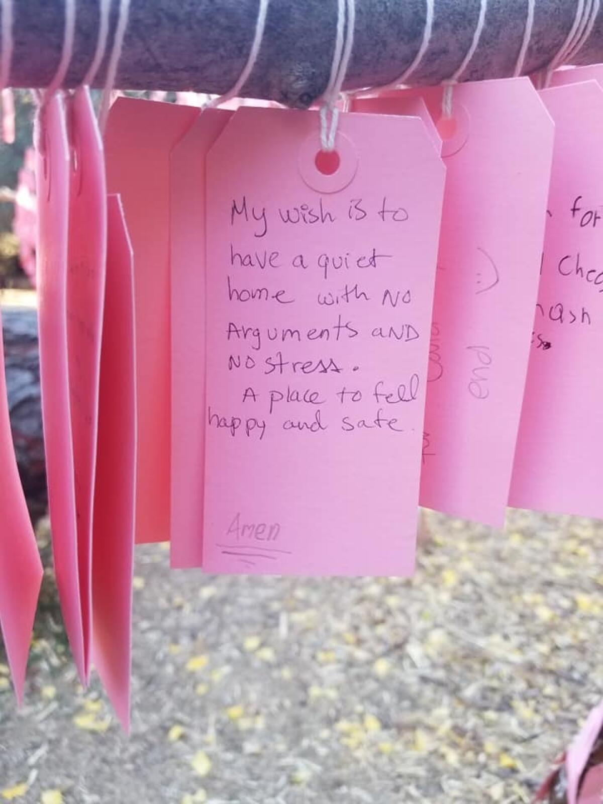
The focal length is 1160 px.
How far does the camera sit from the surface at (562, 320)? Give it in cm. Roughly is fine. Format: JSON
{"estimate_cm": 29}

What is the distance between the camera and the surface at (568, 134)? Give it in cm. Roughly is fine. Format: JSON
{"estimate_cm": 27}

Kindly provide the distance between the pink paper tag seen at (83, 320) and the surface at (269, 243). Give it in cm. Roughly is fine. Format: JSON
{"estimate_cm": 5}

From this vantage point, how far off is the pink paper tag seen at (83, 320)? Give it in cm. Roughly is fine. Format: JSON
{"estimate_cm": 24}

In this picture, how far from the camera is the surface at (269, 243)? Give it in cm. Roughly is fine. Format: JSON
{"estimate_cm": 26}

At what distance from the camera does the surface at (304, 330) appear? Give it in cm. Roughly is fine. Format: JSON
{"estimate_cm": 27}

